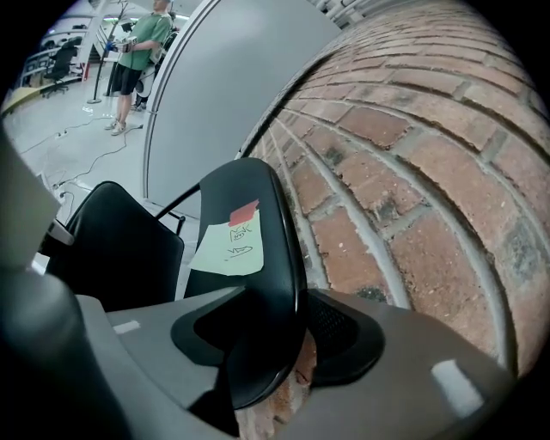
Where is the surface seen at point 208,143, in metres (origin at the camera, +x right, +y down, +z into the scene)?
(-0.348, -0.413, 0.580)

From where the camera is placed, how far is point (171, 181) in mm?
700

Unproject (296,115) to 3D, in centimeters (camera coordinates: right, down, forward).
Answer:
(6.7, -33.6, 33.9)

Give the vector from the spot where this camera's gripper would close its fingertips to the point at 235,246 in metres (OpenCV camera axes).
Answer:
(-0.034, -0.028, 0.025)

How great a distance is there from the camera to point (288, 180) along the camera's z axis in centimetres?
23.2

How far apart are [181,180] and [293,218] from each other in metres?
0.855

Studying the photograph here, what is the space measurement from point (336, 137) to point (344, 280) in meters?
0.192

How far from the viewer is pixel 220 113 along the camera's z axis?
0.480 metres

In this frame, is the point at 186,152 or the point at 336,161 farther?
the point at 186,152

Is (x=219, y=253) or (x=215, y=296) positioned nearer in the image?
(x=215, y=296)

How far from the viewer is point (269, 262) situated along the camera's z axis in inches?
4.45

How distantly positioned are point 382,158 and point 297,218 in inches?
4.79

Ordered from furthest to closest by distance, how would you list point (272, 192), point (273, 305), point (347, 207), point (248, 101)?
point (248, 101) > point (272, 192) > point (347, 207) > point (273, 305)

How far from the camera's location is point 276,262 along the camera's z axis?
11.1cm

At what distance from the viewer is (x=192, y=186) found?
2.478 feet

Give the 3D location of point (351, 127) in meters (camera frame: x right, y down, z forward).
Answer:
(0.107, -0.134, 0.144)

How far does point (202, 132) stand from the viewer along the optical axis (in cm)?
53.0

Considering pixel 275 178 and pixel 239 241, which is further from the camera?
pixel 275 178

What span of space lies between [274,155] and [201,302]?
1.216ft

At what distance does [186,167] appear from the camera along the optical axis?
25.67 inches

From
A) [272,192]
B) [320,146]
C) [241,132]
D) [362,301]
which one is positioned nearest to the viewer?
[362,301]

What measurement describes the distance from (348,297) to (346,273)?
34 millimetres

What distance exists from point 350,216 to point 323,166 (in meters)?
0.092

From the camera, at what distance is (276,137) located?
0.403 m

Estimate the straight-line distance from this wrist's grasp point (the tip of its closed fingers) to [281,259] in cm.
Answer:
2.4

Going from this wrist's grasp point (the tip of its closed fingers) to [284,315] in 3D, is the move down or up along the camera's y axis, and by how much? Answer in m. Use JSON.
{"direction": "down", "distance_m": 0.023}

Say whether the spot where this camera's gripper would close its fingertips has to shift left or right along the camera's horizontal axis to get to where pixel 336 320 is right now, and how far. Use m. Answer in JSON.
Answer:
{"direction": "right", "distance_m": 0.040}
